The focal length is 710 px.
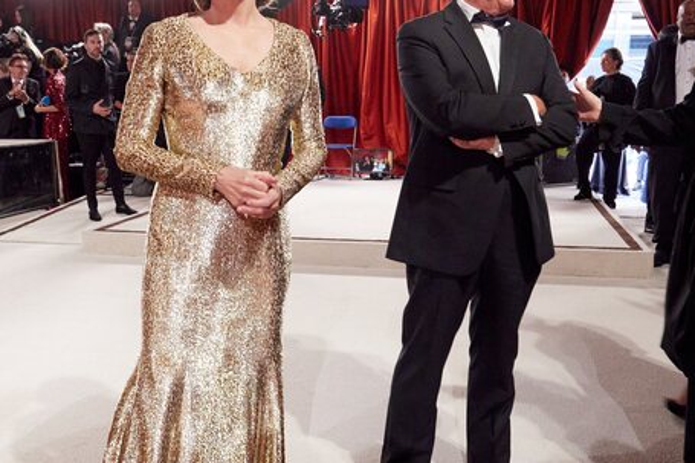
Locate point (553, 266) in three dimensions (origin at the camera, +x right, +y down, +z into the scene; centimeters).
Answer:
(144, 24, 529)

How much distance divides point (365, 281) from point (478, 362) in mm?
2761

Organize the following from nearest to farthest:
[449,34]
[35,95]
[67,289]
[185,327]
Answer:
[185,327], [449,34], [67,289], [35,95]

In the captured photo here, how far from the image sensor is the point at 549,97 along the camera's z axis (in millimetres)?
2188

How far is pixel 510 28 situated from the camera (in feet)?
7.09

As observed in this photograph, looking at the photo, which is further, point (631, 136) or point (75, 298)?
point (75, 298)

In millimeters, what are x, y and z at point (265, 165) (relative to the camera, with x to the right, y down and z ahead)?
(-214, -168, 1793)

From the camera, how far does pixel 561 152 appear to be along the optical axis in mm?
2162

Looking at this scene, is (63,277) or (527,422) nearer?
(527,422)

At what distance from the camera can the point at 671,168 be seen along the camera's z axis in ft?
18.1

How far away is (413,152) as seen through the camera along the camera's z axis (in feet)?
7.44

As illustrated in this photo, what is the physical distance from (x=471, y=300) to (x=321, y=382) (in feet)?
4.10

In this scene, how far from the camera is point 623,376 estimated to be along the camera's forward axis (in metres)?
3.55

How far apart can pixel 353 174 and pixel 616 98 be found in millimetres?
3645

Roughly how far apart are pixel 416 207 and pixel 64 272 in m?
3.77

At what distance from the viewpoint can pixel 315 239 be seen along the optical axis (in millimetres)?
5493

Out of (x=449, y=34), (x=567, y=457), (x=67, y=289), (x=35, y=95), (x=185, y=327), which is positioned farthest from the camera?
(x=35, y=95)

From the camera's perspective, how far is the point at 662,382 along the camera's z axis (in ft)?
11.5

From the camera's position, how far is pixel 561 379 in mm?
3493

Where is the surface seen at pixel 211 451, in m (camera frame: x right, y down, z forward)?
(-0.35, 0.55, 1.79)

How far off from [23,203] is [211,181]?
6538 millimetres

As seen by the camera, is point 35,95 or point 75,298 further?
point 35,95

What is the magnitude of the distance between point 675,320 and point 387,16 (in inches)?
355
